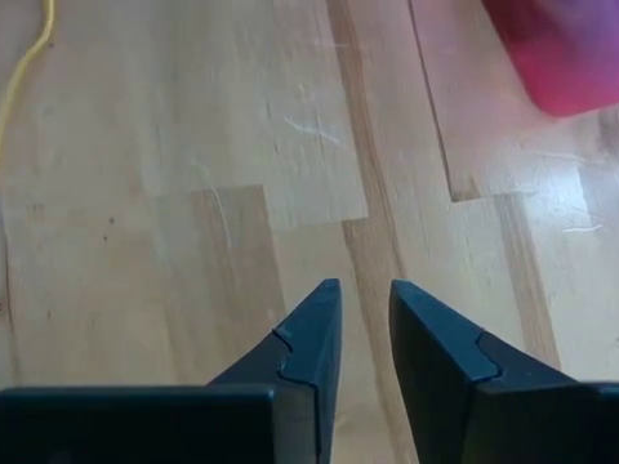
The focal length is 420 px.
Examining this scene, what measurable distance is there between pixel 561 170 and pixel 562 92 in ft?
0.138

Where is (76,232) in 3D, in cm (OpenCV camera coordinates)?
(-8.0, 0.0, 14.9)

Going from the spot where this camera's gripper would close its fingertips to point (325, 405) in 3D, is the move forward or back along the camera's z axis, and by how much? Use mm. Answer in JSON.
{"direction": "back", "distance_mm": 42}

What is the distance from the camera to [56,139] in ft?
0.495

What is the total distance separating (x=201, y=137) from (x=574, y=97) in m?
0.179

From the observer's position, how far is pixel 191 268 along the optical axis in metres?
0.158

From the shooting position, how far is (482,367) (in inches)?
2.46

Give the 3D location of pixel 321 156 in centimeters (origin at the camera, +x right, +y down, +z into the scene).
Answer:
(0.5, -3.2, 18.0)

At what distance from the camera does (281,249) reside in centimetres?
16.9

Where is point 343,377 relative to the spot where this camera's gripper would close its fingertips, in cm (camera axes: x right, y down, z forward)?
(-0.3, 4.1, 6.2)

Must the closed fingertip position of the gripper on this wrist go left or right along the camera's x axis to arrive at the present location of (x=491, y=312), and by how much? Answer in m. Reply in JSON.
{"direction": "right", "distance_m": 0.070}

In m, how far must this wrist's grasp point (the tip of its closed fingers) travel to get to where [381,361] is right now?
0.077

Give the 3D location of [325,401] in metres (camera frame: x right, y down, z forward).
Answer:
(0.003, 0.027, 0.066)

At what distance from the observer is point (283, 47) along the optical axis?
0.181 meters

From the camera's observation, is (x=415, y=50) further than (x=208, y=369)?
Yes

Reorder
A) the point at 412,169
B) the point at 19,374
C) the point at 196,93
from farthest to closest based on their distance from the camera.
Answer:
the point at 412,169, the point at 196,93, the point at 19,374

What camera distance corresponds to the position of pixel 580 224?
219 mm

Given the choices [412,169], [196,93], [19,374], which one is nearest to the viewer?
[19,374]

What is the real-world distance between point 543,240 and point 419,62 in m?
0.110

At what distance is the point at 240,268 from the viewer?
0.537 ft

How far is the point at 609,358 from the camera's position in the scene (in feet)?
0.698

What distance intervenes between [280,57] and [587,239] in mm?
186

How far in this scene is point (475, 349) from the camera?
0.225 ft

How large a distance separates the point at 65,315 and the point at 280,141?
0.100 meters

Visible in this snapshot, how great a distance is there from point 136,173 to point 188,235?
29 millimetres

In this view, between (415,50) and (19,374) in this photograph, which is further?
(415,50)
